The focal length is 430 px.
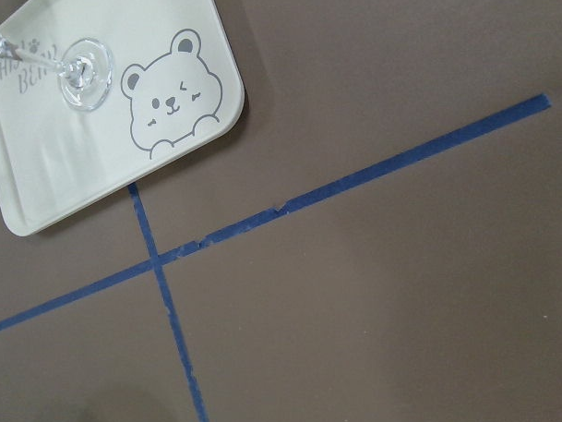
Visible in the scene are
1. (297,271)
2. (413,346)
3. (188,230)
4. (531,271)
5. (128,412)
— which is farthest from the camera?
(128,412)

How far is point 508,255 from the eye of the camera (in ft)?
0.896

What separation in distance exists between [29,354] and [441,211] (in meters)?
0.447

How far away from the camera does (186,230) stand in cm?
37.3

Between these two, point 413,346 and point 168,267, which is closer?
point 413,346

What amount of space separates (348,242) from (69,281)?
0.967ft

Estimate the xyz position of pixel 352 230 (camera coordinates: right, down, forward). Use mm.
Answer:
(53, 14, 313)

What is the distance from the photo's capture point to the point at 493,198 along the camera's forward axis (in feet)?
0.906

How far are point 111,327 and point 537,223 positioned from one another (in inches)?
14.54

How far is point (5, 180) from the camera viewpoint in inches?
18.15

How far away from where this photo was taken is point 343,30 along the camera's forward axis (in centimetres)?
31.4

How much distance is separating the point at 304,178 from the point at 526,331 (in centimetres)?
17.9

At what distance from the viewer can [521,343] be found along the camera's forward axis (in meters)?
0.271

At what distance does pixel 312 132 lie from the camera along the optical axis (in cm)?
32.5

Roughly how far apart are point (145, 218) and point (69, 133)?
0.127 metres

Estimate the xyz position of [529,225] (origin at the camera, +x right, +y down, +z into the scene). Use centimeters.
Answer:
(15.5, 0.9, 26.8)

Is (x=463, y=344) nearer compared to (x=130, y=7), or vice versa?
(x=463, y=344)

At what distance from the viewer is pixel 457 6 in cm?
28.3

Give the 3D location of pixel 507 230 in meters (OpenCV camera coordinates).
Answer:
(0.144, 0.012, 0.273)

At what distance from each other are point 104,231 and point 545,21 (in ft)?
1.282

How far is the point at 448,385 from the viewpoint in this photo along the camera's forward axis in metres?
0.288

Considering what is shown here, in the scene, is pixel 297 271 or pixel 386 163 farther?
pixel 297 271

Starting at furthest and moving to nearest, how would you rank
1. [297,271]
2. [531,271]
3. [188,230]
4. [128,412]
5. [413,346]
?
[128,412] > [188,230] > [297,271] > [413,346] > [531,271]
